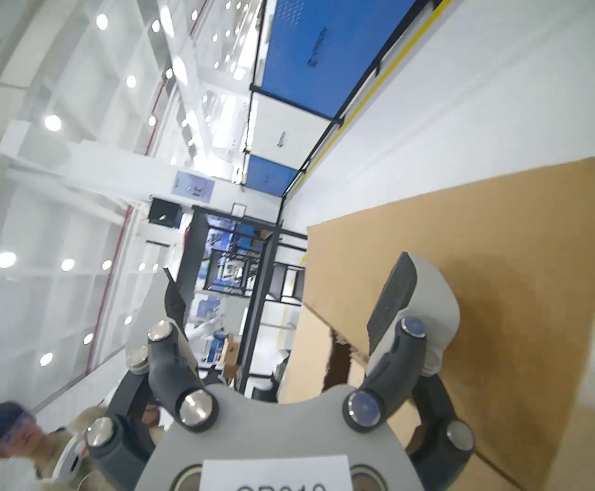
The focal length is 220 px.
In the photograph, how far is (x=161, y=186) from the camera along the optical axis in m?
4.08

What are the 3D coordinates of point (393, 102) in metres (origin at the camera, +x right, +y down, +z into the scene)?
(0.831, -1.144, 1.704)

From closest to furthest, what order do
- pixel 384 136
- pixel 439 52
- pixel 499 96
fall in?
pixel 499 96
pixel 439 52
pixel 384 136

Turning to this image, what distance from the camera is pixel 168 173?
160.75 inches

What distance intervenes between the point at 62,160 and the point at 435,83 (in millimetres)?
5407

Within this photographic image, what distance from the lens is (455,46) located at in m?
1.15

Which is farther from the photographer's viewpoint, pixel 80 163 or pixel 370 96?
pixel 80 163

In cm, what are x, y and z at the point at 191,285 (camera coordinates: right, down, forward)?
(-45.5, 18.3, 106.8)

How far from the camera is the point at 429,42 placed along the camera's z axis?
138.1 cm

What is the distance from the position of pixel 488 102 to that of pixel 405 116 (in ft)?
2.16

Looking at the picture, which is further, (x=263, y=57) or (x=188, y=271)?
(x=263, y=57)

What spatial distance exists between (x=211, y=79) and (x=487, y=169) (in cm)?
631.8

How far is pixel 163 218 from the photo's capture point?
4243 millimetres

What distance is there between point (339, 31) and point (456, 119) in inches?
55.87

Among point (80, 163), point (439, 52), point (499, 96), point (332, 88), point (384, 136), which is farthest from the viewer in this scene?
point (80, 163)

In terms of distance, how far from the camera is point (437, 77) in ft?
4.13

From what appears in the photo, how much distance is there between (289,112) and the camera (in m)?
2.84

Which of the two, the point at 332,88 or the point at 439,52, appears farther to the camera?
the point at 332,88

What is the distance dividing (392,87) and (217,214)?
185.9 cm

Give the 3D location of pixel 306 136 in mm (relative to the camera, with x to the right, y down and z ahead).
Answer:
(267, -1604, 3267)

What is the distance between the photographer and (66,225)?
435.9cm

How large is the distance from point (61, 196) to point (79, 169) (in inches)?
29.90

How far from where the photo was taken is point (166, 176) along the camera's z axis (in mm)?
4081
